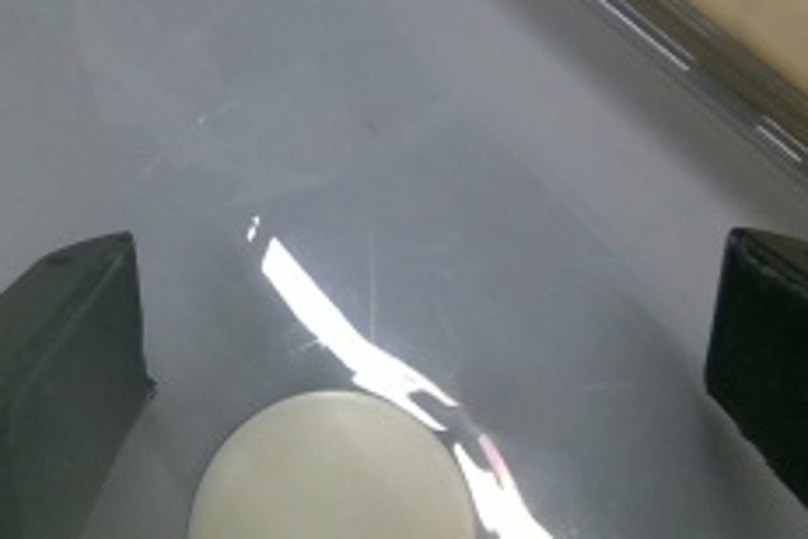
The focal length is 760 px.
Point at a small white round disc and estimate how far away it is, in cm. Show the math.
Pixel: (330, 516)
Endpoints: (194, 521), (470, 521)
Span in pixels = 470 - 194 = 276 px
Physical span ~ 3.4 cm
Depth = focal length * physical span / span in pixels = 760 * 3.4 / 276 = 9.4 cm
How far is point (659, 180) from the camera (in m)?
0.124
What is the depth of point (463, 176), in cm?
12.4
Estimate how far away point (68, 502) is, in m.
0.065
